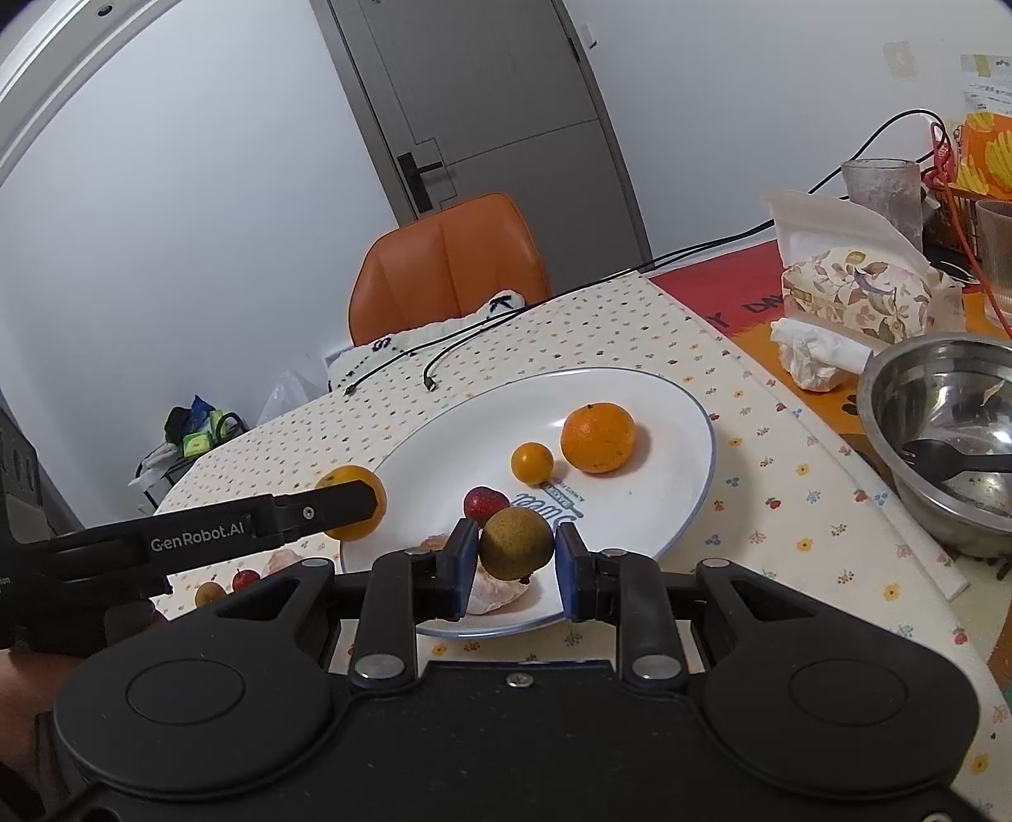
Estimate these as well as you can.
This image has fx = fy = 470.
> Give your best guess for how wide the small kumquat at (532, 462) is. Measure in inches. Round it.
1 inch
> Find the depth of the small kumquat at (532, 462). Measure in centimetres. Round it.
28 centimetres
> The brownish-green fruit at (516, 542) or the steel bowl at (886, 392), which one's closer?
the brownish-green fruit
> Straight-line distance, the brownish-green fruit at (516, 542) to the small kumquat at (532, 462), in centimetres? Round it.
15 centimetres
